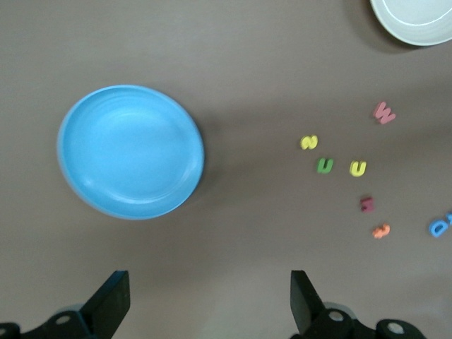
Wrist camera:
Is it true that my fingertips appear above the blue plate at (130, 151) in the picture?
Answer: no
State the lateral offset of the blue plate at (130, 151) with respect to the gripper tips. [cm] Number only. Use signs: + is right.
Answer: -13.5
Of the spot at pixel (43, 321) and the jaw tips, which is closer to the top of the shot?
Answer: the jaw tips
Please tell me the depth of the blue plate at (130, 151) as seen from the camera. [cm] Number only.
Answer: 40.5
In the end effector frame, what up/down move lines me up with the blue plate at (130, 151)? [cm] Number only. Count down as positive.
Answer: -7.2
